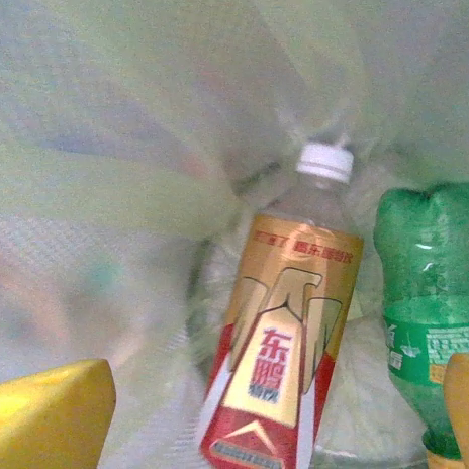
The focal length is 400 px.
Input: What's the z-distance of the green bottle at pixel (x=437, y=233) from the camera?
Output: 20.2 cm
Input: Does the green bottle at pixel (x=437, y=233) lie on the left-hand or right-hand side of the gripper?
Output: Right
